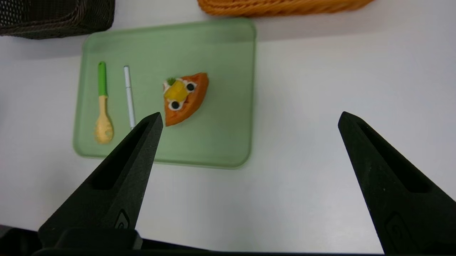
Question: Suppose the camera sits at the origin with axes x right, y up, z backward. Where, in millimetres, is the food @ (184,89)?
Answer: (-75, 66, -378)

